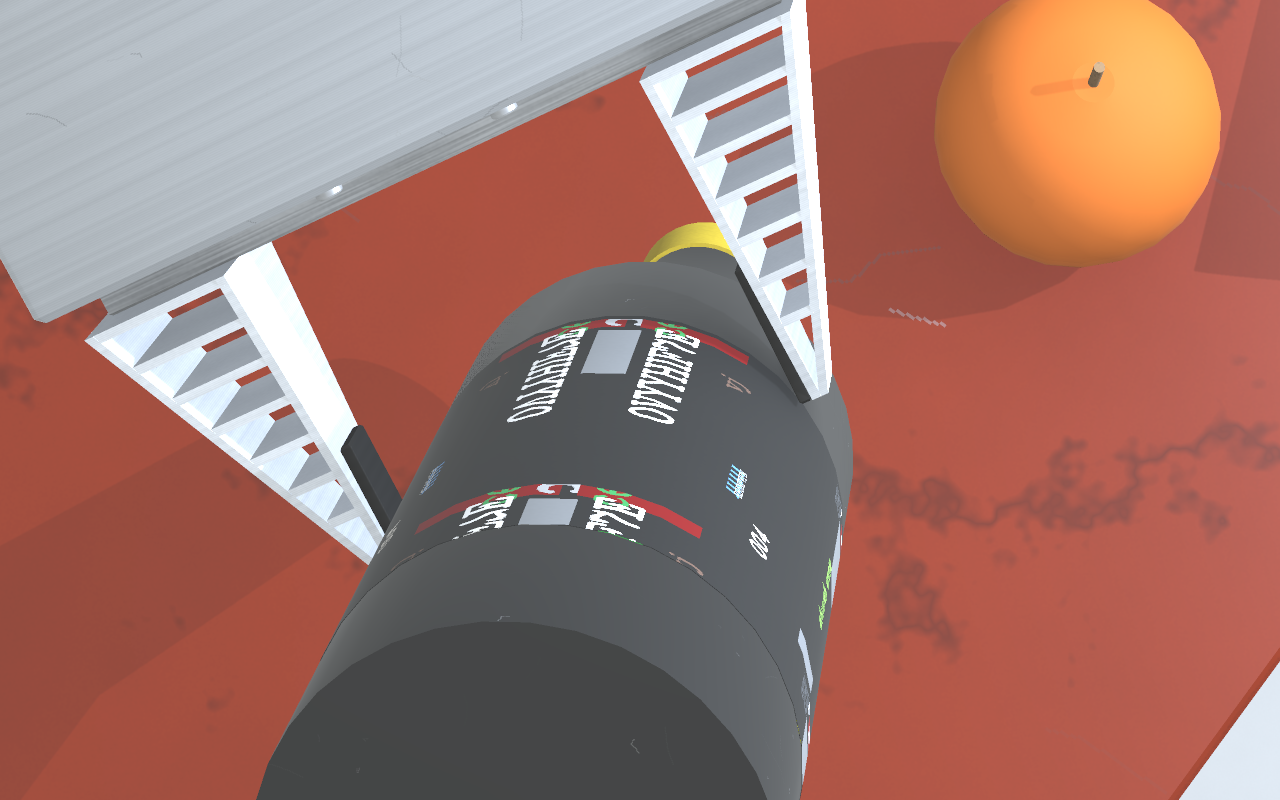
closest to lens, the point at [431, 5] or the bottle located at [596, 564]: bottle located at [596, 564]
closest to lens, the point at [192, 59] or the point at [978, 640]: point at [192, 59]
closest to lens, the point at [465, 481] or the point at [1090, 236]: point at [465, 481]
